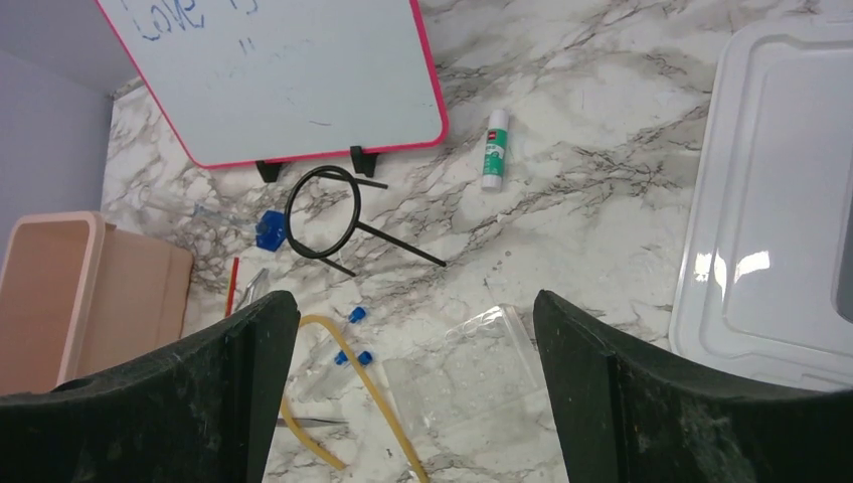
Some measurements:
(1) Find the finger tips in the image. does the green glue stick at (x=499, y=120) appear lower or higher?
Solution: Higher
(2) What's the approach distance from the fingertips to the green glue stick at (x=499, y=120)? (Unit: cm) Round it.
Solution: 29
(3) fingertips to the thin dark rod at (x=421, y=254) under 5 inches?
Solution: No
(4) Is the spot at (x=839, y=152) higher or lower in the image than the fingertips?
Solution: Higher
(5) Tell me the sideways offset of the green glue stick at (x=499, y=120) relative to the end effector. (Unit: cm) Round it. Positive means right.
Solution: 8
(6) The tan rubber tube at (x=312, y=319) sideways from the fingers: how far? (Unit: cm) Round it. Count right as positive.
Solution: -13
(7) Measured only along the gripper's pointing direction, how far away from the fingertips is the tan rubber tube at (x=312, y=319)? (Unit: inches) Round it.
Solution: 7
